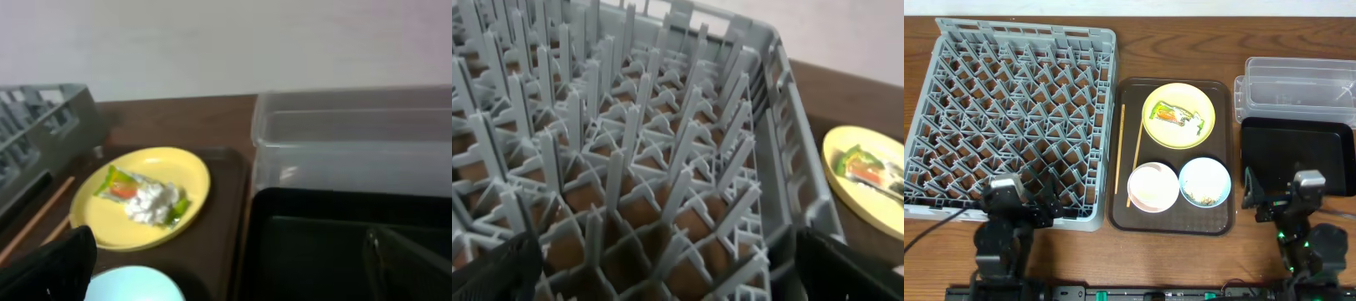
[request] Left/right offset of the yellow plate at column 879, row 222 with respect to the end effector?
[reply] 25.0 cm to the right
[request] Would the hand remain short of the yellow plate at column 879, row 222 following a 8.5 cm forward move along its axis? (yes/no)
[reply] yes
